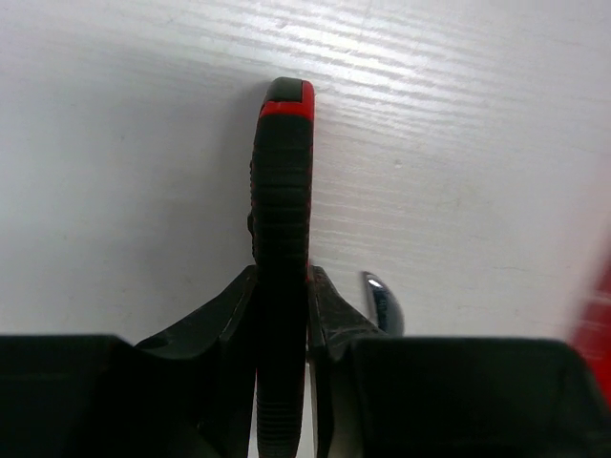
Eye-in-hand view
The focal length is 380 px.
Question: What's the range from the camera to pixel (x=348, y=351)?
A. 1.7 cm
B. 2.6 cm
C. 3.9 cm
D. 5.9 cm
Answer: C. 3.9 cm

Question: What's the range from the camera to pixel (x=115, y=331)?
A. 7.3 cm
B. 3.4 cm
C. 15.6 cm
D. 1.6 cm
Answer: C. 15.6 cm

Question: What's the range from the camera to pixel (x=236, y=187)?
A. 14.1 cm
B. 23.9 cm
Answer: A. 14.1 cm

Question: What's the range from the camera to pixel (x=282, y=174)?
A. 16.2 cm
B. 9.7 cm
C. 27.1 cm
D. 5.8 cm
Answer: B. 9.7 cm

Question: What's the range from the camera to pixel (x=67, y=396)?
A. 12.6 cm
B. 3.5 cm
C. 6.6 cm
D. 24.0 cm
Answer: B. 3.5 cm

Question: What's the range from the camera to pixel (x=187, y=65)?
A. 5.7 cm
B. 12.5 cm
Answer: B. 12.5 cm

